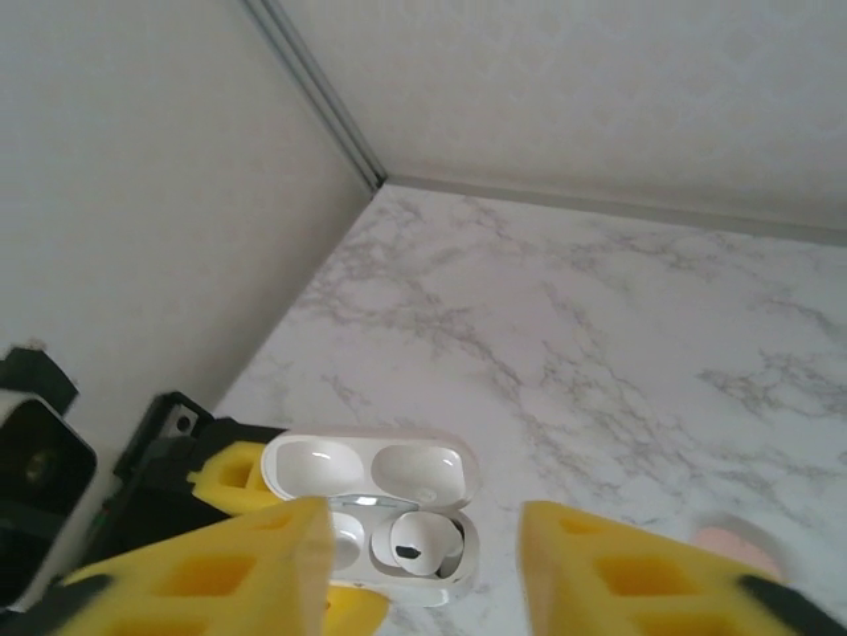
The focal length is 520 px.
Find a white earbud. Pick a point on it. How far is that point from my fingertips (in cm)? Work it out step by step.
Where the fingertips would meet: pixel (425, 520), depth ≈ 9.3 cm
White earbud: pixel (421, 542), depth ≈ 13.0 cm
Forward = object depth - fingertip depth = 13.0 - 9.3 = 3.7 cm
Right of the fingertips ≈ -0.1 cm
Down from the fingertips ≈ 2.0 cm
Total distance = sqrt(forward^2 + right^2 + down^2) = sqrt(3.7^2 + (-0.1)^2 + 2.0^2) = 4.2 cm
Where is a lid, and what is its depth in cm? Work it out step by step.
Location: (428, 469)
Edge pixels: (262, 469), (478, 469)
Apparent span = 478 - 262 = 216 px
True span ≈ 6.0 cm
Distance from the camera = focal length * true span / apparent span = 520 * 6.0 / 216 = 14.4 cm
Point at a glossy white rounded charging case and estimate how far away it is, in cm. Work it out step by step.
Location: (375, 476)
Edge pixels: (370, 429), (370, 588)
Apparent span = 588 - 429 = 159 px
True span ≈ 4.0 cm
Distance from the camera = focal length * true span / apparent span = 520 * 4.0 / 159 = 13.1 cm
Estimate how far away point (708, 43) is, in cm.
42.2
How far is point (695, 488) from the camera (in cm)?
42.4
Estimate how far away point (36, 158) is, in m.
0.557
